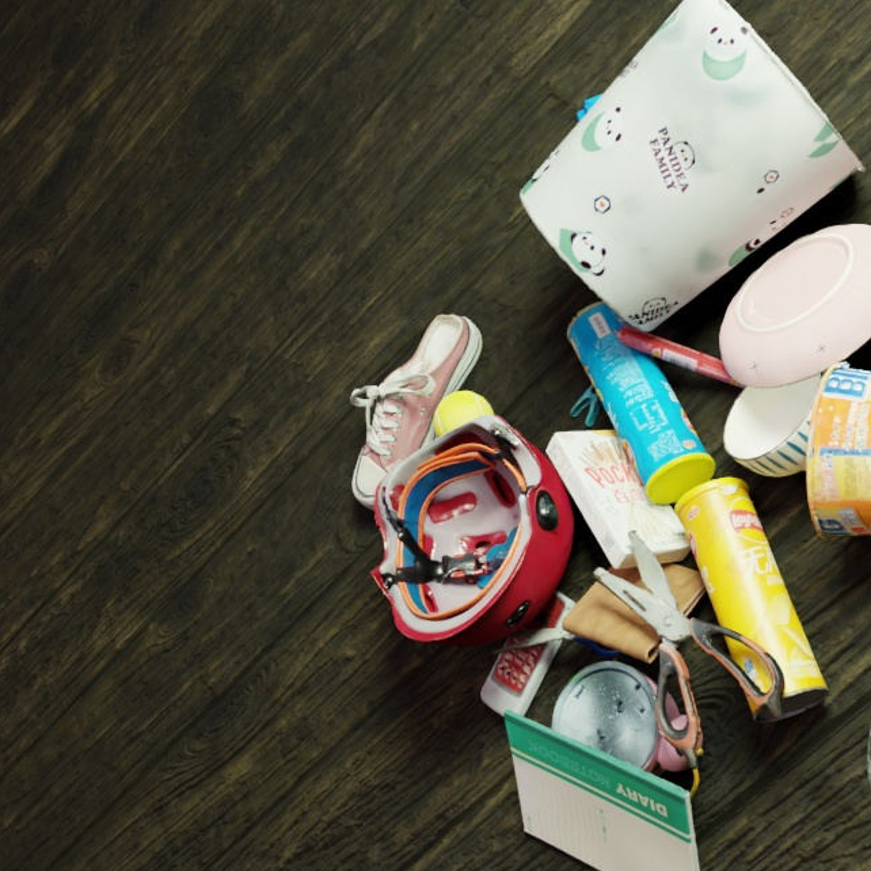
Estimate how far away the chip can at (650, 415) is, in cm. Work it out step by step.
Edges: (581, 311), (689, 490)
Physical span parallel to the image plane: about 20.7 cm
Span in pixels = sqrt((689 - 581)^2 + (490 - 311)^2) = 209 px
Focal length: about 1240 px
Distance from the camera = focal length * physical span / span in pixels = 1240 * 20.7 / 209 = 122.8 cm
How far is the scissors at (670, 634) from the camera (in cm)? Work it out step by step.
Edges: (630, 545), (781, 716)
Physical span parallel to the image plane: about 19.8 cm
Span in pixels = sqrt((781 - 630)^2 + (716 - 545)^2) = 228 px
Distance from the camera = focal length * physical span / span in pixels = 1240 * 19.8 / 228 = 107.7 cm
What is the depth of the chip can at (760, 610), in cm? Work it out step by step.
Edges: (704, 481), (798, 713)
Physical span parallel to the image plane: about 22.3 cm
Span in pixels = sqrt((798 - 704)^2 + (713 - 481)^2) = 250 px
Distance from the camera = focal length * physical span / span in pixels = 1240 * 22.3 / 250 = 110.6 cm
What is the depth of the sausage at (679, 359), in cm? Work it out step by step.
Edges: (617, 338), (741, 383)
Physical span parallel to the image plane: about 12.7 cm
Span in pixels = sqrt((741 - 617)^2 + (383 - 338)^2) = 132 px
Distance from the camera = focal length * physical span / span in pixels = 1240 * 12.7 / 132 = 119.3 cm
